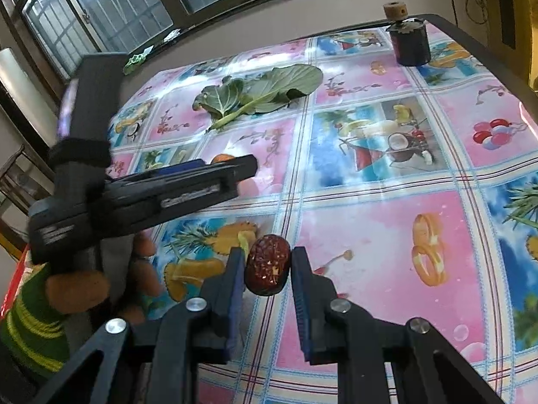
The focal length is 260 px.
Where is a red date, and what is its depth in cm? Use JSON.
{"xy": [268, 266], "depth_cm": 11.1}
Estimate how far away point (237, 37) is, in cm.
115.4
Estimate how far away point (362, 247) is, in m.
0.169
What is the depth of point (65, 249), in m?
0.096
